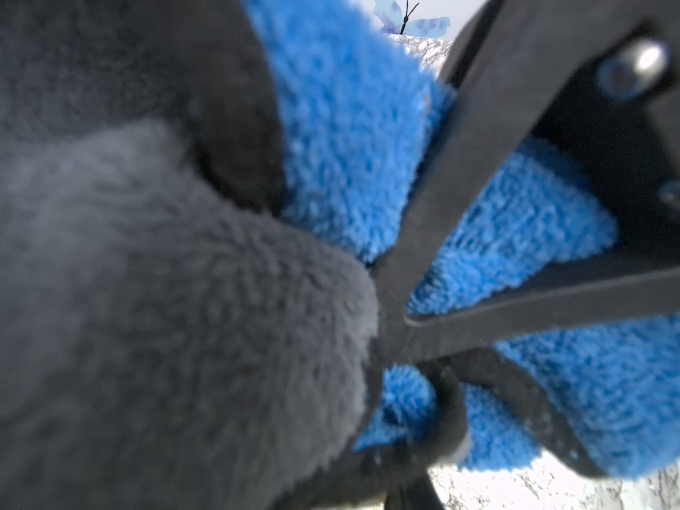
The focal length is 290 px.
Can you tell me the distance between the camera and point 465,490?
15.9 centimetres

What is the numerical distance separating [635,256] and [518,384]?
32 millimetres

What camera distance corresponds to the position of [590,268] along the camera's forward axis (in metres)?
0.053

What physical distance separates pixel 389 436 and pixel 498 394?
2.9cm

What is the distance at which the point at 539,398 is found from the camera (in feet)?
0.205

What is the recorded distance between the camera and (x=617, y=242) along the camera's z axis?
0.053m

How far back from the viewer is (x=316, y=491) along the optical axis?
0.146 ft

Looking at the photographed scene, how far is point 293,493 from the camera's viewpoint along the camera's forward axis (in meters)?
0.039

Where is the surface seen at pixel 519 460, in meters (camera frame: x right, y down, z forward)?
(0.043, 0.046, 0.069)

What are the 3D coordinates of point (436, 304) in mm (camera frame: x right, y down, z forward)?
(19, 9, 57)

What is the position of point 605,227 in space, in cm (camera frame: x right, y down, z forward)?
(4.7, -0.5, 5.2)

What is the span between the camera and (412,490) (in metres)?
0.064

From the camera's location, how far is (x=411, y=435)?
5.6cm

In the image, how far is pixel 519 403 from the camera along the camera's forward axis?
0.210 ft
